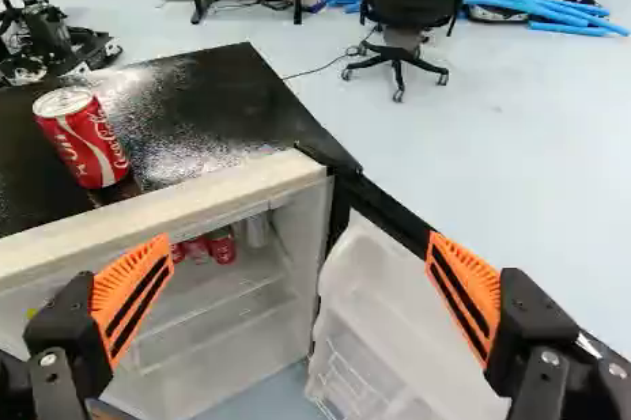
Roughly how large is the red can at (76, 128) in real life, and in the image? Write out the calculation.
True span ~ 11.3 cm
Opposite edges: (56, 90), (106, 186)
Apparent span = sqrt((106 - 56)**2 + (186 - 90)**2) = 108 px
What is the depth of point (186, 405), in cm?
83.9
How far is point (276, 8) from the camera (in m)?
2.99
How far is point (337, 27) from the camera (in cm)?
270.2
